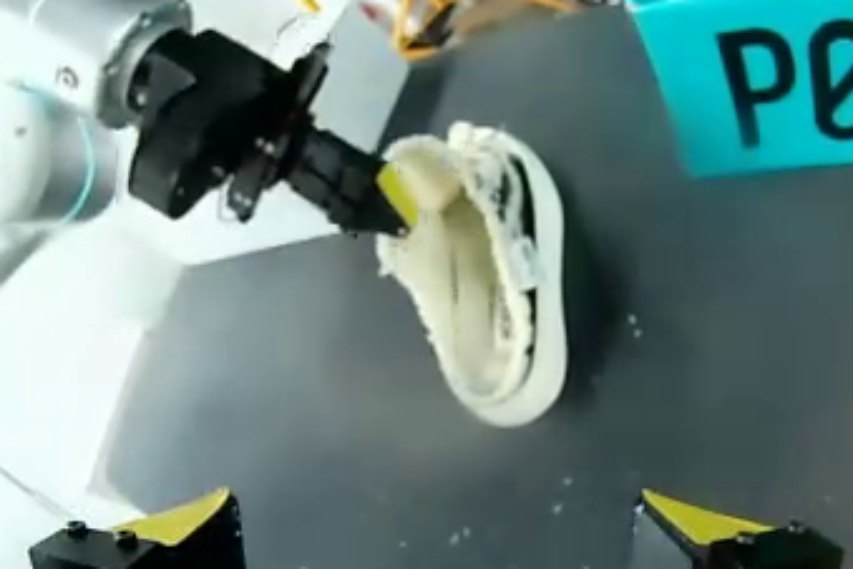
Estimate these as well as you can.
the shoe at (479, 255) or the teal shoebox nearer to camera
the teal shoebox
What does the shoe at (479, 255) measure across?
12.0 centimeters
What's the 3D distance the shoe at (479, 255) to the teal shoebox at (844, 3)?
29.8 centimeters
